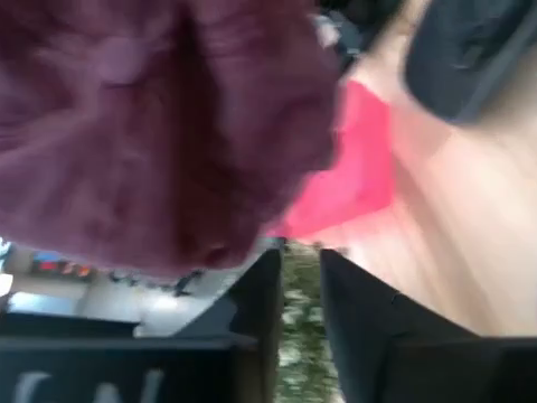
Approach-axis distance from fingertips to the dark hat seen at (476, 34), please.
[a] 76cm [b] 24cm [c] 52cm [d] 35cm
d
is the dark hat seen at (476, 34) more right than the gripper fingers
[a] No [b] Yes
b
